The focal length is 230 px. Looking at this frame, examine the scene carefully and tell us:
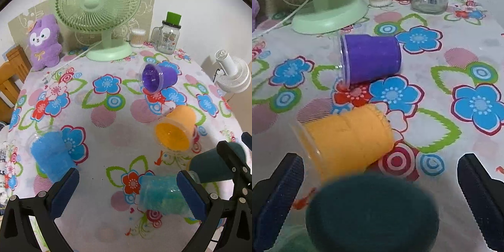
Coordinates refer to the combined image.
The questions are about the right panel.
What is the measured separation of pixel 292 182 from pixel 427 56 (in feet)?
0.974

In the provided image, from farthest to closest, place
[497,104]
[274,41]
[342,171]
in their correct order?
[274,41] > [497,104] > [342,171]

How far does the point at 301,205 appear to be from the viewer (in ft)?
0.712

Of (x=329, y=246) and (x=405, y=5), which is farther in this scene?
(x=405, y=5)

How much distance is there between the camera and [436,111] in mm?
276

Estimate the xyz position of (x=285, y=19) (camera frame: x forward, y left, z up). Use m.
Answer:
(0.460, 0.212, 0.234)

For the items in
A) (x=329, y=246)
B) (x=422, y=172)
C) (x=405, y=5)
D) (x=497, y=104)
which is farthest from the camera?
(x=405, y=5)

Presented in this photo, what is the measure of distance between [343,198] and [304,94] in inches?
9.47

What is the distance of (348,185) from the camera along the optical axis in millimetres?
113

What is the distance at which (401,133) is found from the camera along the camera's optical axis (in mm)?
260

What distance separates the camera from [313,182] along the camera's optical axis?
0.232m

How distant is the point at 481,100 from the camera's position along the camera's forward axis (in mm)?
277

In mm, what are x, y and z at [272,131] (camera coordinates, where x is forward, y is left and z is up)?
(280, 135, -10)

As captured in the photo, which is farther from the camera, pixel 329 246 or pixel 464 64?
pixel 464 64

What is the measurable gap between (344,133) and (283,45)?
0.319 metres

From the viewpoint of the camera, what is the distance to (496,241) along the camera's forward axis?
7.3cm

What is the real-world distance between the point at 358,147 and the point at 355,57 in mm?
122

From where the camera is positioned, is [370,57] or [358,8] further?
[358,8]

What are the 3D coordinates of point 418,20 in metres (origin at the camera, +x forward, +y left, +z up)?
(0.423, -0.081, 0.206)

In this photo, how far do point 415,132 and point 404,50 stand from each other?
0.530ft

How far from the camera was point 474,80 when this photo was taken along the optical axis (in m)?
0.301

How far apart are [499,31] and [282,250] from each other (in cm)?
47.8

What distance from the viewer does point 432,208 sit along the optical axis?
10.4cm
